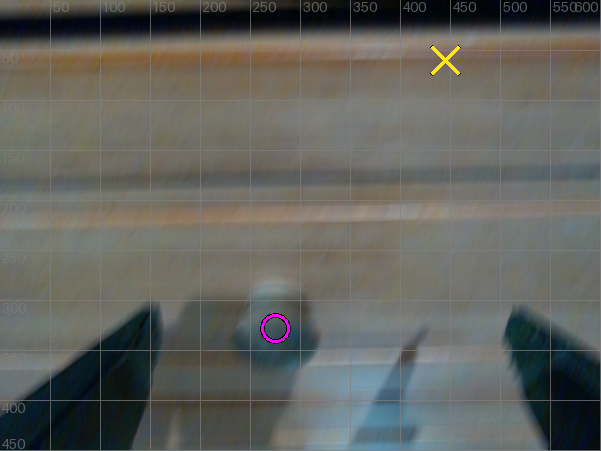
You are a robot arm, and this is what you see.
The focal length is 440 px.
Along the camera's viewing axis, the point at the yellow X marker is 81 mm out.
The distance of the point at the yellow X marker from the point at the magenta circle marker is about 76 mm.
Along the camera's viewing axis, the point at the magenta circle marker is 116 mm out.
